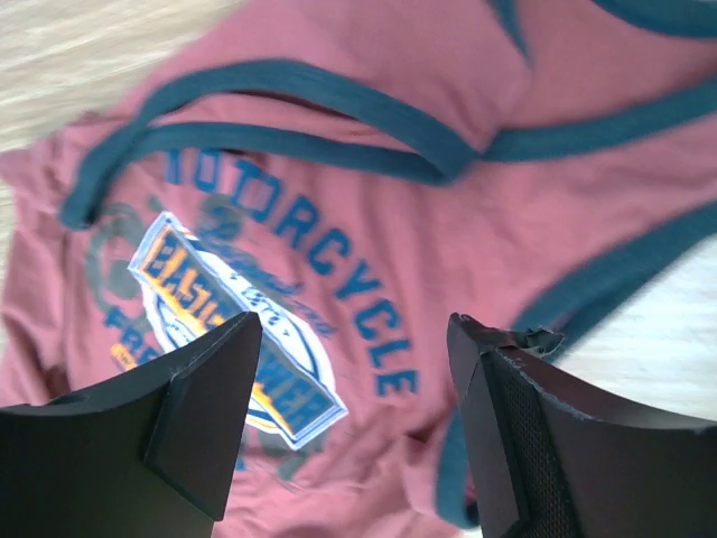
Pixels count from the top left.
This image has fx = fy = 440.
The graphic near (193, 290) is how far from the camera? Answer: 30.7 cm
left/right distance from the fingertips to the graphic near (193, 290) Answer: Left: 11.5 cm
